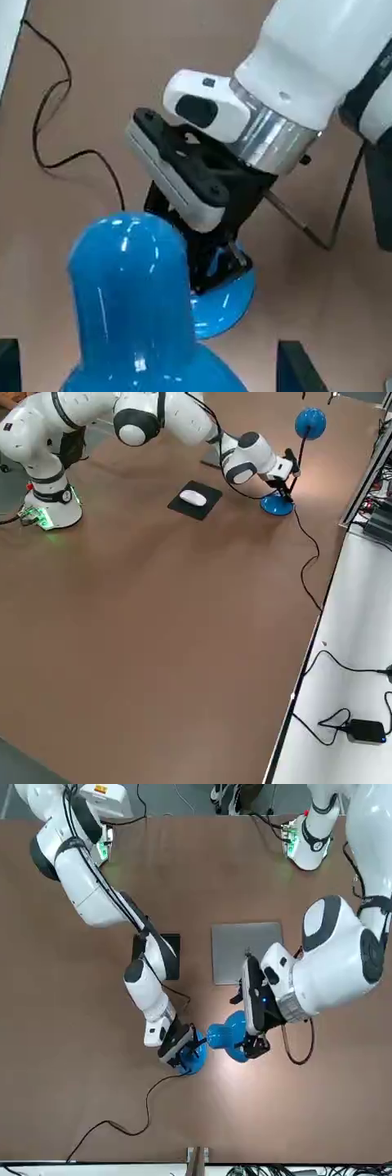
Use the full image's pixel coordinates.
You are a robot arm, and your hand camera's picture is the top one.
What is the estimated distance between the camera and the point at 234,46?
69.6 centimetres

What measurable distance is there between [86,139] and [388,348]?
459 millimetres

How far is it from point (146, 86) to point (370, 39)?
402 mm

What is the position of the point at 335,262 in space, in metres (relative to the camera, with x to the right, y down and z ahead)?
(0.165, 0.079, 0.527)

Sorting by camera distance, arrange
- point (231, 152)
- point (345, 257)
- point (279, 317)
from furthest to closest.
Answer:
point (345, 257), point (279, 317), point (231, 152)

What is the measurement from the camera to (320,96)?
33.8 centimetres

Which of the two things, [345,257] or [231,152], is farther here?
[345,257]

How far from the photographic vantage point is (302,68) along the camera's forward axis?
326 millimetres

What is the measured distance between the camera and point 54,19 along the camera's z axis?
738 millimetres

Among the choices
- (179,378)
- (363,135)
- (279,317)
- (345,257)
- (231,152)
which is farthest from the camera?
(345,257)

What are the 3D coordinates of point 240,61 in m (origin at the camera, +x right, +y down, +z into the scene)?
(0.068, -0.205, 0.681)

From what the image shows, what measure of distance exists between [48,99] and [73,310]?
329 millimetres

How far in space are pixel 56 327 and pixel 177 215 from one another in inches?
9.58

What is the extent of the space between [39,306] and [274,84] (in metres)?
0.368

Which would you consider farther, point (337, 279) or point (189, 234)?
point (337, 279)

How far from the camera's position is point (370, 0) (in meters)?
0.302

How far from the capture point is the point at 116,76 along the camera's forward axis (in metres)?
0.674

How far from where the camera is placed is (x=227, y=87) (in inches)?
14.24

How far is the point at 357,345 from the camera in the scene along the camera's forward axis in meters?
0.483

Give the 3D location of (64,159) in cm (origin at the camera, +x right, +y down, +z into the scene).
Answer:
(-18.4, -5.1, 60.5)

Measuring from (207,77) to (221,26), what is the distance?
388 millimetres

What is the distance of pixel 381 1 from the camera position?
302 millimetres

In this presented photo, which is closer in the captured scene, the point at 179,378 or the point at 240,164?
the point at 179,378
